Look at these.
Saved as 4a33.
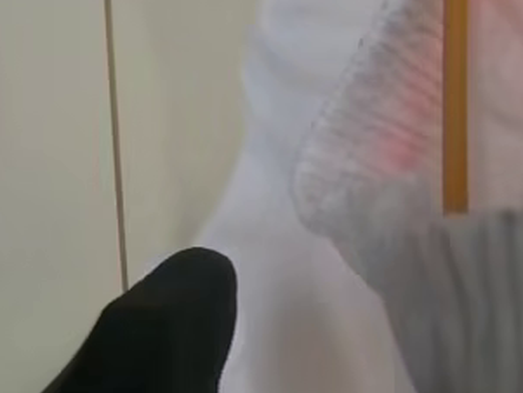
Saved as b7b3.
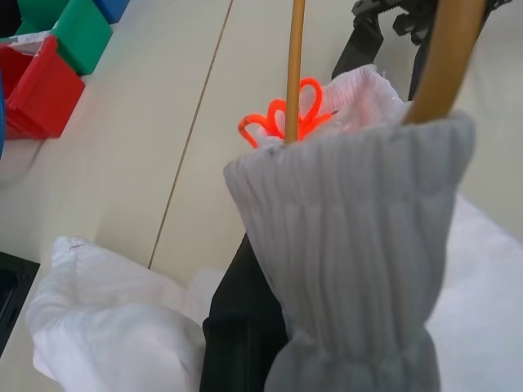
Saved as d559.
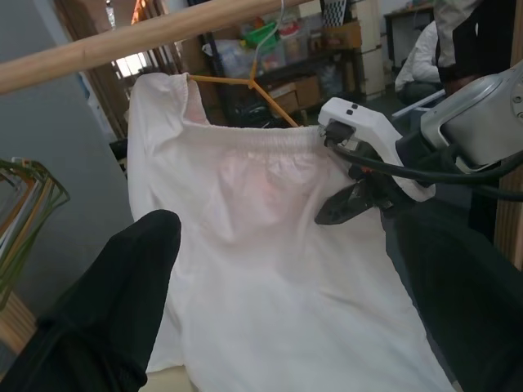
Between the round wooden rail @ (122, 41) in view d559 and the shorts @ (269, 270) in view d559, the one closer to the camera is the round wooden rail.
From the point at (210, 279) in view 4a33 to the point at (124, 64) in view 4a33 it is 8 inches.
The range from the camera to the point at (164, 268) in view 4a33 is 4 inches.
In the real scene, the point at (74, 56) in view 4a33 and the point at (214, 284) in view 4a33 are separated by 8 inches, point to point.
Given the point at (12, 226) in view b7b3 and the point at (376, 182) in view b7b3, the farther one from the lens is the point at (12, 226) in view b7b3.
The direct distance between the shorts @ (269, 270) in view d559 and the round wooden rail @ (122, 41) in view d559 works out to 10 inches.
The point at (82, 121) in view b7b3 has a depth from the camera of 17 inches.
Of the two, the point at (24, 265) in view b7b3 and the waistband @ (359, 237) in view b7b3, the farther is the point at (24, 265) in view b7b3.
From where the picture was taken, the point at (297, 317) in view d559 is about 14 inches away.
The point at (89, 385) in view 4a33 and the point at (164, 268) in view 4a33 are 1 inch apart.
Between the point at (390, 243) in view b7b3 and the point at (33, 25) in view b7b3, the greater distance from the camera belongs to the point at (33, 25) in view b7b3.
